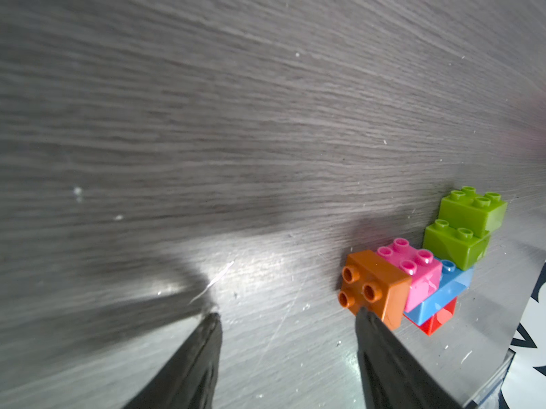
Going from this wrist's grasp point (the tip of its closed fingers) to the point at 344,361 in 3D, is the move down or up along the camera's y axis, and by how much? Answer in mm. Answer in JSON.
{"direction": "down", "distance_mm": 63}

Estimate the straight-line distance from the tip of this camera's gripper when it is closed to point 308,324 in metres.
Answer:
0.052

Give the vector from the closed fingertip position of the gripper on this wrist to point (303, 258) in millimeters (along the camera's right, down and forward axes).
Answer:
(12, -21, 27)

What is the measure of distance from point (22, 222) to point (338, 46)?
0.122 metres

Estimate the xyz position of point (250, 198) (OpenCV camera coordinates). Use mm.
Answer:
(-9, -3, 98)

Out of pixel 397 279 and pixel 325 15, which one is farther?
pixel 397 279

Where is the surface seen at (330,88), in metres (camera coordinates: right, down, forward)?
(0.026, -0.048, 0.098)

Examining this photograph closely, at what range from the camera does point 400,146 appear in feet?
0.427

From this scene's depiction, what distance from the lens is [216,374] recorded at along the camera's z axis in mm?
97

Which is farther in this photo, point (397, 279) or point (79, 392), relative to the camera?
point (397, 279)

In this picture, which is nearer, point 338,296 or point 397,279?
point 397,279

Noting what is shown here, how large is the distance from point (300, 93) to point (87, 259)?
0.311 feet

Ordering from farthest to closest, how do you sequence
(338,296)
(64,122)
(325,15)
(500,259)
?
1. (500,259)
2. (338,296)
3. (325,15)
4. (64,122)

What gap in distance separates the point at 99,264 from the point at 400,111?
15.1cm

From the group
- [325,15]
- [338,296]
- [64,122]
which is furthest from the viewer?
[338,296]

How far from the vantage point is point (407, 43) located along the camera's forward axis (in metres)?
0.110

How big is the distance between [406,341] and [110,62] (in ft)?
0.926

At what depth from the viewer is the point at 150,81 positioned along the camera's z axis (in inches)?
2.81

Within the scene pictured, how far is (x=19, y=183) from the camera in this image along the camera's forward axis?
0.066 m

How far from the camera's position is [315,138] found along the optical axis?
103 millimetres

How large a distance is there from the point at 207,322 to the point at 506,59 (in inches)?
10.04

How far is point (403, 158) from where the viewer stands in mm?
135

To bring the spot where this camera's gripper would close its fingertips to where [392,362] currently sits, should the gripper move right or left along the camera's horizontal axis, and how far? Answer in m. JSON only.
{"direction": "right", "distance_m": 0.031}

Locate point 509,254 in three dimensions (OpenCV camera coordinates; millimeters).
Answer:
(328, 65, 301)

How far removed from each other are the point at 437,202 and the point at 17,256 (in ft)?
0.738

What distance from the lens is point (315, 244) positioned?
0.124 metres

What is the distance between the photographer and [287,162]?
10.0 cm
